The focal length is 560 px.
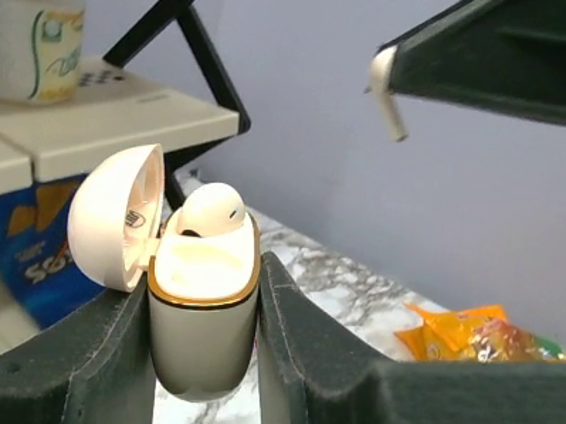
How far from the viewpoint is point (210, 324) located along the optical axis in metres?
0.096

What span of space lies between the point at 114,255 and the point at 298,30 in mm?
775

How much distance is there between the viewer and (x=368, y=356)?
0.080 meters

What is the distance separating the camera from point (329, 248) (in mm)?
830

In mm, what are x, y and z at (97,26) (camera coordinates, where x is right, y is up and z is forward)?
(-247, 247, 711)

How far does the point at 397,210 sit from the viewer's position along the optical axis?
0.815m

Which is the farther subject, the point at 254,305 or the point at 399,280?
the point at 399,280

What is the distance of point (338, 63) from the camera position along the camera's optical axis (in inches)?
31.53

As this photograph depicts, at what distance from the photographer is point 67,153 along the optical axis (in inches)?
16.19

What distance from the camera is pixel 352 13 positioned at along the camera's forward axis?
2.520ft

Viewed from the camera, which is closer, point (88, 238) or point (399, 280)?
point (88, 238)

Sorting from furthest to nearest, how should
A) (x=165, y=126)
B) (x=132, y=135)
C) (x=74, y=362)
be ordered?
(x=165, y=126), (x=132, y=135), (x=74, y=362)

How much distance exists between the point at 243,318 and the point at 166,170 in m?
0.587

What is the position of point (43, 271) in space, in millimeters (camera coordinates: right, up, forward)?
(-253, -63, 566)

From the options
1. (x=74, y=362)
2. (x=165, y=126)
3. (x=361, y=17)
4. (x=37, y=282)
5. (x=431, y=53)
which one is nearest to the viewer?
(x=74, y=362)

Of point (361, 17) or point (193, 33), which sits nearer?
point (193, 33)

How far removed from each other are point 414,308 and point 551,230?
191 millimetres

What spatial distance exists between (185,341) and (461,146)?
70.4 cm

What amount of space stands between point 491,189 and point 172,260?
687mm

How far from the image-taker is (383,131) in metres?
0.793

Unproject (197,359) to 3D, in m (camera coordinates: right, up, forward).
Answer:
(-0.012, -0.021, 0.080)

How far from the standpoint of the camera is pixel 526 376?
36 millimetres

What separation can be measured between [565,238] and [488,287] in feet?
0.385
